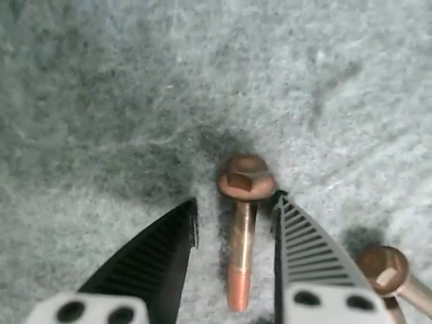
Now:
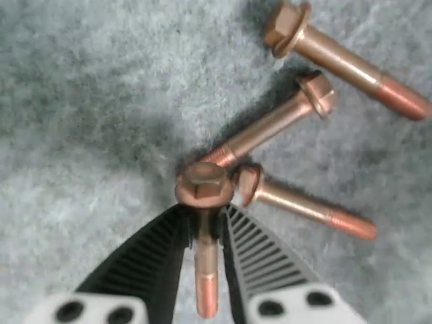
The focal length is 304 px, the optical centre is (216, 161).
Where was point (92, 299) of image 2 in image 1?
on the gripper
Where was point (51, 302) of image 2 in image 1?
on the gripper
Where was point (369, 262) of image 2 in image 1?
out of view
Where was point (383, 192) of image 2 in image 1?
out of view
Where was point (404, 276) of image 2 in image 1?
out of view
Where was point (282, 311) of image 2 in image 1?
on the gripper
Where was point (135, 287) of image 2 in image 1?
on the gripper
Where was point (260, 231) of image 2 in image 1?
on the gripper
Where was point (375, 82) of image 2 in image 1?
out of view
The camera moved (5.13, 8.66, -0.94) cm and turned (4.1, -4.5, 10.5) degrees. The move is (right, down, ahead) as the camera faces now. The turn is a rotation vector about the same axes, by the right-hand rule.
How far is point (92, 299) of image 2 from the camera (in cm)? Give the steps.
Same point in image 1: it moves with the camera, so can't triangulate
Estimated depth ≈ 7.4 cm
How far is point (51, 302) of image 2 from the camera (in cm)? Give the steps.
Same point in image 1: it moves with the camera, so can't triangulate
Estimated depth ≈ 7.2 cm
